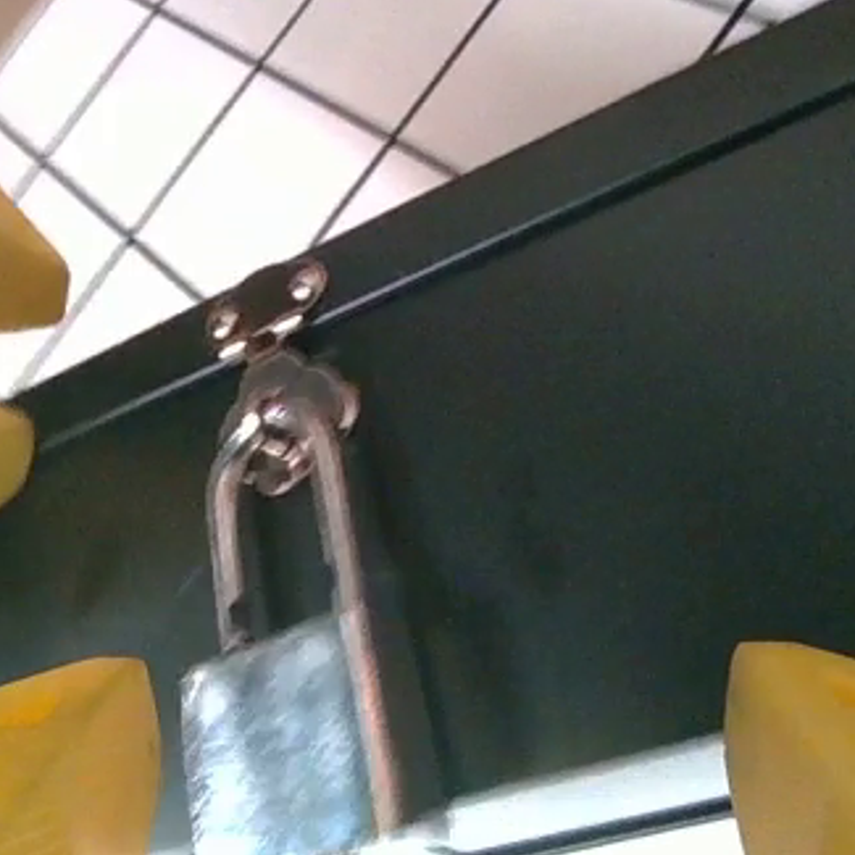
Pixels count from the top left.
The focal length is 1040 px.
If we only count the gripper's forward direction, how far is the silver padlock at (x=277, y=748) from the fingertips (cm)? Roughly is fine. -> 2
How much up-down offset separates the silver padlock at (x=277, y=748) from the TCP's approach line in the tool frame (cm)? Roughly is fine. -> 3 down
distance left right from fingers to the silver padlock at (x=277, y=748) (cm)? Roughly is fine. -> 2 to the left
